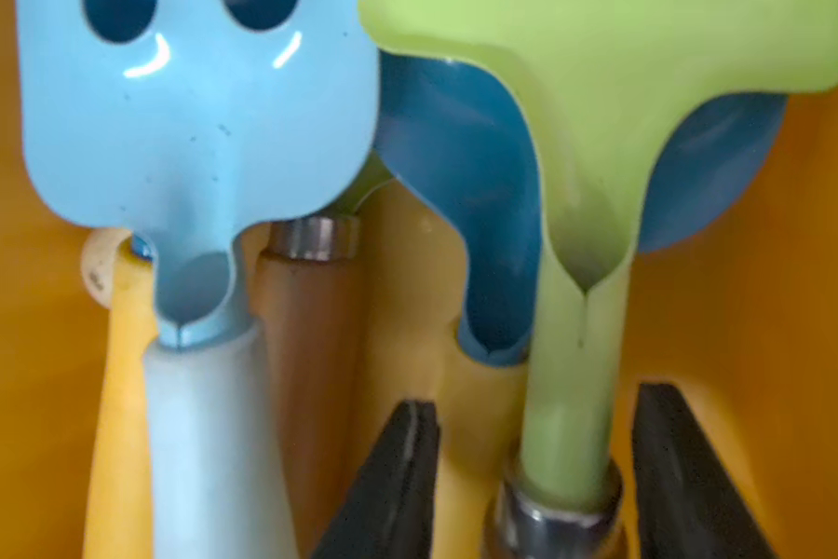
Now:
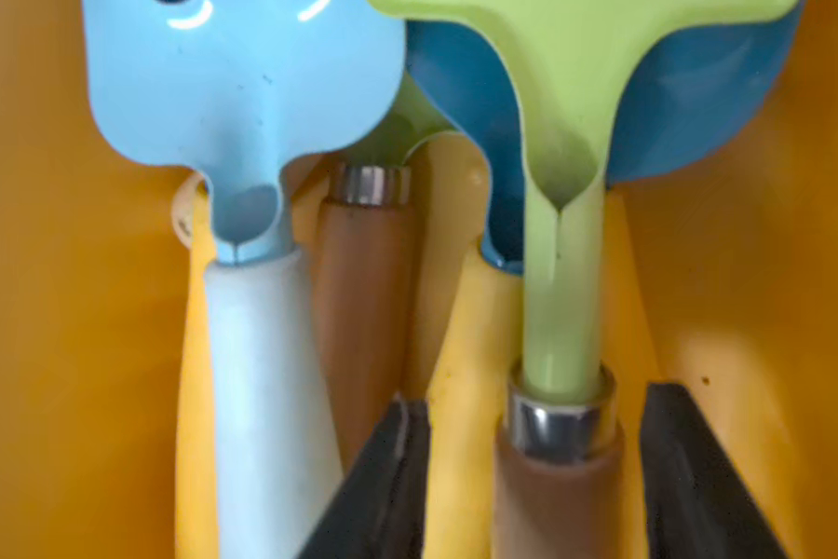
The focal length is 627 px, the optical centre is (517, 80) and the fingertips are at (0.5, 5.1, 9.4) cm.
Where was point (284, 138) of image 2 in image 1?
[242, 199]
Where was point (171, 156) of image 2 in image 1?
[111, 218]
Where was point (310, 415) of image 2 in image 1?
[262, 519]
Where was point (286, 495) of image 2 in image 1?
out of view
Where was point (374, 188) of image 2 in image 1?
[321, 241]
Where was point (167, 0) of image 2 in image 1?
[112, 39]
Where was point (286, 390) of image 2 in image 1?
[234, 492]
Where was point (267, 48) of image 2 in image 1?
[225, 96]
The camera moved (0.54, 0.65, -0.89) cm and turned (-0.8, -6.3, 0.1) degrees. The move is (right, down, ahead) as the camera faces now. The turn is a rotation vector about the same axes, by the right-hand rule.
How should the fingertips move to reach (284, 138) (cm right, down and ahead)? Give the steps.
Same point in image 1: (242, 199)
Lens distortion: small
With the camera's turn undone = (242, 199) rotated by (0.8, 6.3, -0.1) degrees = (321, 186)
Shift in y = 186 − 138 = 48 px
Pixels from centre = 186 − 80 = 106 px
Depth = (focal length × move down − pixels from centre × move ahead) / shift = (627 × 0.65 − 106 × (-0.89)) / 48 = (407.55 − (-94.34)) / 48 = 501.89 / 48 = 10.5 cm
Right of the camera = (x − centre x) × depth / focal length = (284 − 517) × 10.5 / 627 = -3.9 cm
Down from the camera = (y − centre y) × depth / focal length = (138 − 80) × 10.5 / 627 = 1.0 cm
Offset = (right, down, depth) − fingertips = (-3.9, 1.0, 10.5) − (0.5, 5.1, 9.4) = (-4.4, -4.1, 1.1) cm
Between the fingers? no
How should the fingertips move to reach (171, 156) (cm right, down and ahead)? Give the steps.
Same point in image 1: (111, 218)
Lens distortion: small
With the camera's turn undone = (111, 218) rotated by (0.8, 6.3, -0.1) degrees = (204, 201)
Shift in y = 201 − 156 = 45 px
Pixels from centre = 201 − 80 = 121 px
Depth = (focal length × move down − pixels from centre × move ahead) / shift = (627 × 0.65 − 121 × (-0.89)) / 45 = (407.55 − (-107.69)) / 45 = 515.24 / 45 = 11.4 cm
Right of the camera = (x − centre x) × depth / focal length = (171 − 517) × 11.4 / 627 = -6.3 cm
Down from the camera = (y − centre y) × depth / focal length = (156 − 80) × 11.4 / 627 = 1.4 cm
Offset = (right, down, depth) − fingertips = (-6.3, 1.4, 11.4) − (0.5, 5.1, 9.4) = (-6.8, -3.7, 2.0) cm
Between the fingers? no
